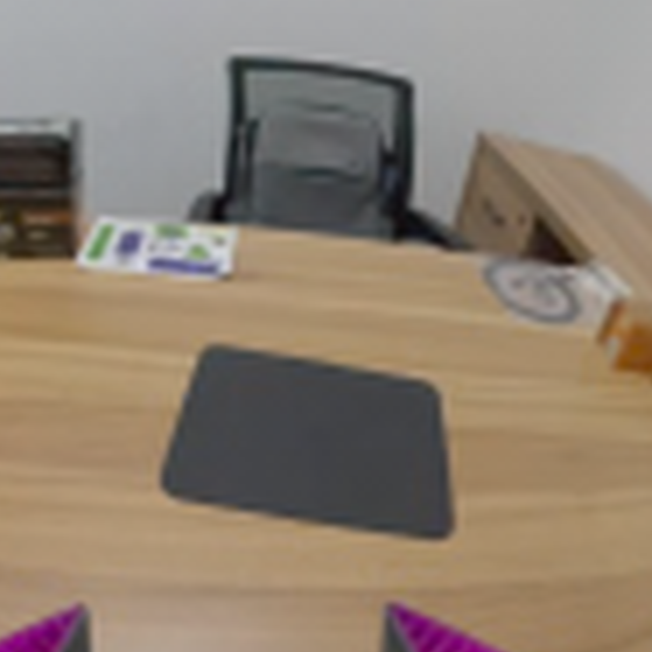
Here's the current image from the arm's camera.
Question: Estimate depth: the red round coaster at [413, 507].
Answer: I can't find the red round coaster in this picture.

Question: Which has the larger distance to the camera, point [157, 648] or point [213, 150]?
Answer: Point [213, 150]

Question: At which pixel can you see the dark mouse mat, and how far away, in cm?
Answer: [304, 438], 56 cm

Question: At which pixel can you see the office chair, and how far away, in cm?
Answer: [311, 143], 121 cm

